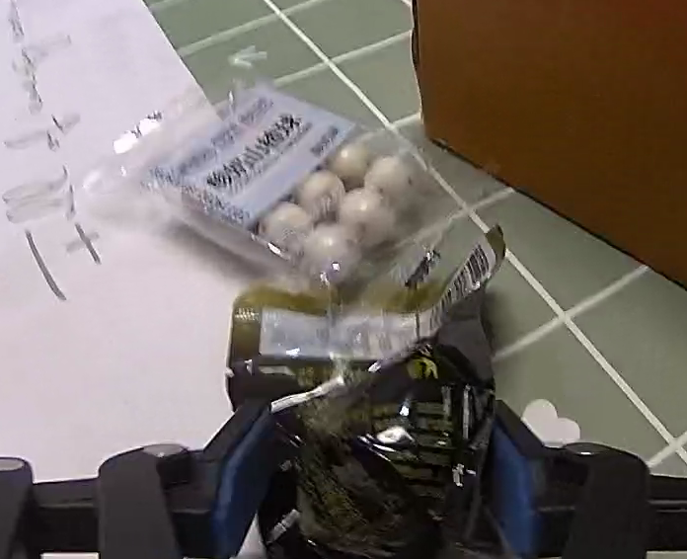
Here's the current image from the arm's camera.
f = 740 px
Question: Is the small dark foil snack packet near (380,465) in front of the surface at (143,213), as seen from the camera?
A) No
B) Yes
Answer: B

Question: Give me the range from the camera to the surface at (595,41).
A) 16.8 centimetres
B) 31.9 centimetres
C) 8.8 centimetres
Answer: A

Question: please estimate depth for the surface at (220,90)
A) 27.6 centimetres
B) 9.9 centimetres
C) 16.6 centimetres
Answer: A

